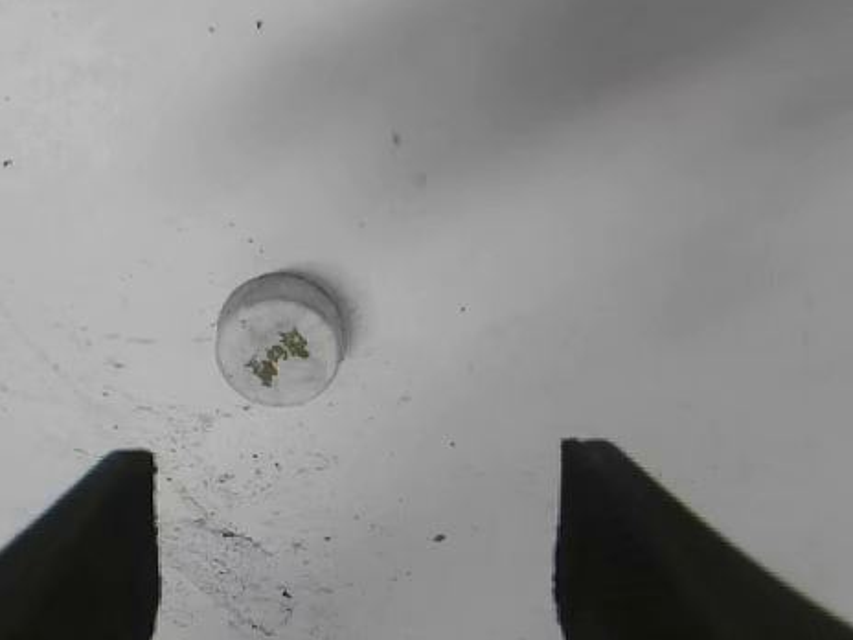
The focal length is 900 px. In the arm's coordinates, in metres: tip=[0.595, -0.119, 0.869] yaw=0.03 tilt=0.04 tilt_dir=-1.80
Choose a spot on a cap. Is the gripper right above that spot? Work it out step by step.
Cap: at (282, 335)
Going straight down, the gripper lands at: (359, 253)
Error right in the image: about -0.017 m
Error up in the image: about -0.015 m
Image right, in the arm's axes = (cos(yaw), sin(yaw)) = (cos(0.03), sin(0.03)) = (1.000, 0.030)
Image up, in the arm's axes = (-sin(yaw), cos(yaw)) = (-0.030, 1.000)
Move = error right * image right + error up * image up = -0.017 * (1.000, 0.030) + (-0.015) * (-0.030, 1.000) = (-0.017, -0.016) m
Target = tip + move = (0.595, -0.119) + (-0.017, -0.016) = (0.578, -0.135) m
Distance to move = sqrt((-0.017)^2 + (-0.016)^2) = 0.023 m
Lined up (within 0.02 m)? 0.023 >= 0.02, so no
